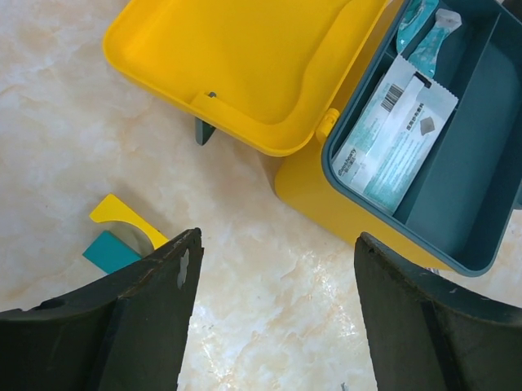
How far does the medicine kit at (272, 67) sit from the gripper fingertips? about 6.7 in
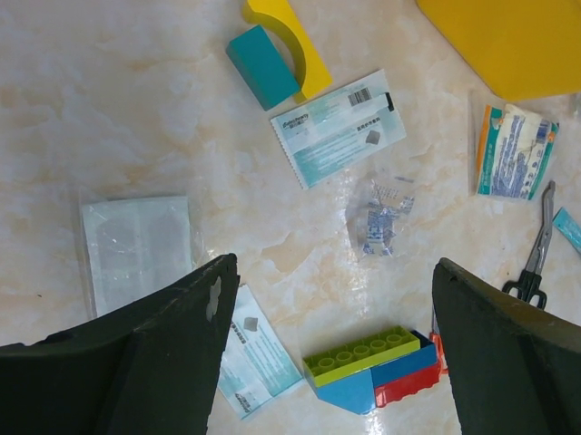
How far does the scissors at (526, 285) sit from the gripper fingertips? about 13.2 in
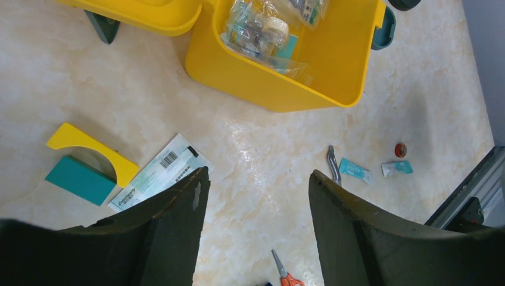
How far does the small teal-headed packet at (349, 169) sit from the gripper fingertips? about 11.9 in
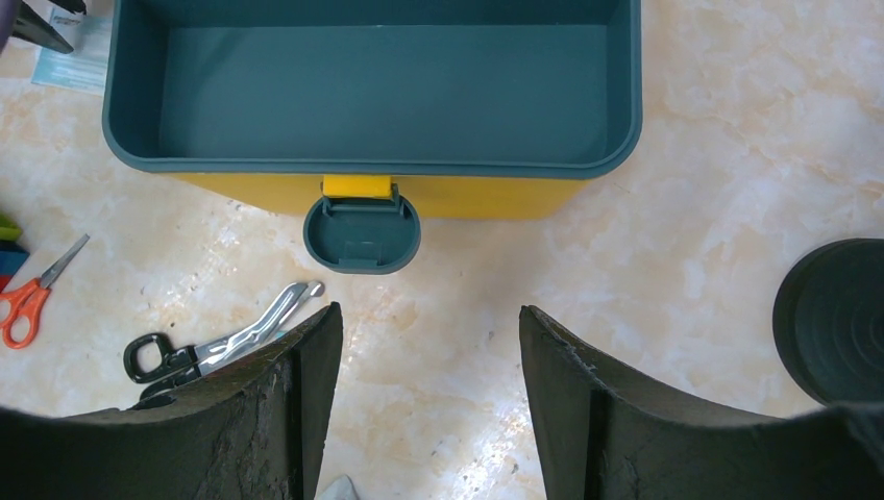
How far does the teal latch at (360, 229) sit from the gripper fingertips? about 2.3 in
